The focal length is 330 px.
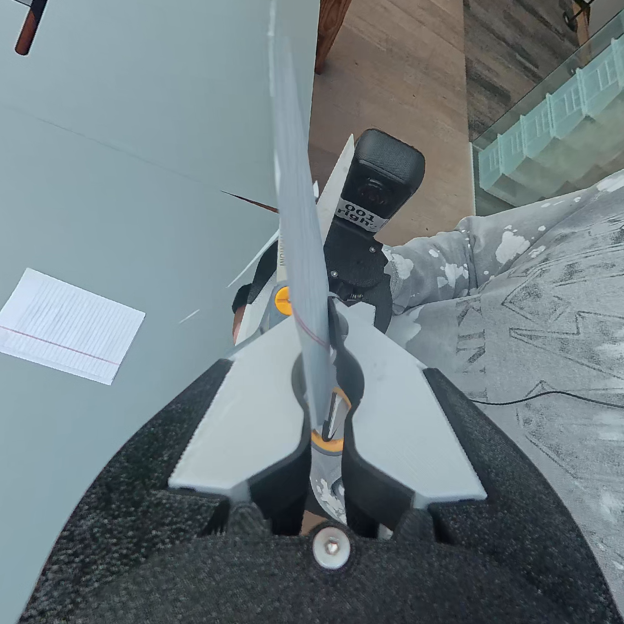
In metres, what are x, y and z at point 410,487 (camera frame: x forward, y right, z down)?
(0.061, 0.019, 0.035)

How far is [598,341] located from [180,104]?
88.6 cm

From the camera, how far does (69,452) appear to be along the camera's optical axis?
0.518 m

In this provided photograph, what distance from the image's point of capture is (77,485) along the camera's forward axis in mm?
510

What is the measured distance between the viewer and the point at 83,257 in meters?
0.605

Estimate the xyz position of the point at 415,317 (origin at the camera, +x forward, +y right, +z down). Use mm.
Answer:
(382, 124, 9)

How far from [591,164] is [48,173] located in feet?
9.100

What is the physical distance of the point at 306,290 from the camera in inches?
3.88

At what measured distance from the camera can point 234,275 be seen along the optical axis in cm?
70.7

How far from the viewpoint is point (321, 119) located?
6.420 feet

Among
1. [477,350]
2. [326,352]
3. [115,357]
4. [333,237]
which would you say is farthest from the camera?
[115,357]

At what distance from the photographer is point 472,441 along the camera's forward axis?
2.75 inches

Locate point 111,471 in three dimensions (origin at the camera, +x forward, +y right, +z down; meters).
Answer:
(0.066, -0.040, 0.033)

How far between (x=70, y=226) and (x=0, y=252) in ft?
0.350

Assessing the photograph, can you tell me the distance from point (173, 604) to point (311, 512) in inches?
26.95

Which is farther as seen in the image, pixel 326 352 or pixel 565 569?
pixel 326 352

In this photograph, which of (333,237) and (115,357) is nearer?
(333,237)

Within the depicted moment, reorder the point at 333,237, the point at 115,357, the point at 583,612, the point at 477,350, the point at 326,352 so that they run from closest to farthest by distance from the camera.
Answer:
the point at 583,612 < the point at 326,352 < the point at 333,237 < the point at 477,350 < the point at 115,357

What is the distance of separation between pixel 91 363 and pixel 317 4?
1.201m

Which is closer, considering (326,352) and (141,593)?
(141,593)

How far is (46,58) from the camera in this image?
0.702 m

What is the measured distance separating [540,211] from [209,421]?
0.398 metres

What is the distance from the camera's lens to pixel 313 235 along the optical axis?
11.4 centimetres
